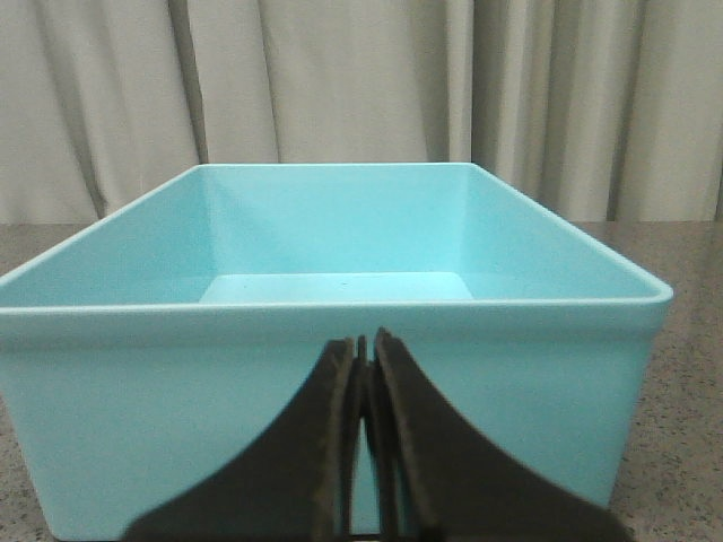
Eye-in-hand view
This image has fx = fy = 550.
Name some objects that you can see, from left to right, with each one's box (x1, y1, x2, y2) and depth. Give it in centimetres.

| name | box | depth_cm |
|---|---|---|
| light blue plastic bin | [0, 164, 672, 540] | 18.1 |
| beige curtain | [0, 0, 723, 222] | 65.9 |

